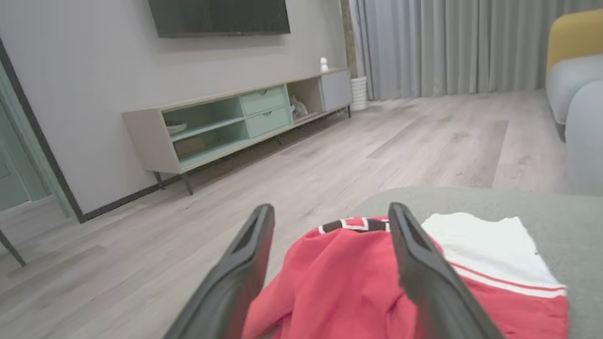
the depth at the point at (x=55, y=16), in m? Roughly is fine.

1.51

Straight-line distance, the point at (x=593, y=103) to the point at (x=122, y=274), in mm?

1775

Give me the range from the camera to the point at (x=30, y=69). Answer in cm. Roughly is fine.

145

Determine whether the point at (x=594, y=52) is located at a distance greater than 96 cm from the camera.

yes

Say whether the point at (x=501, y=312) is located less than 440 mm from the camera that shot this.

yes

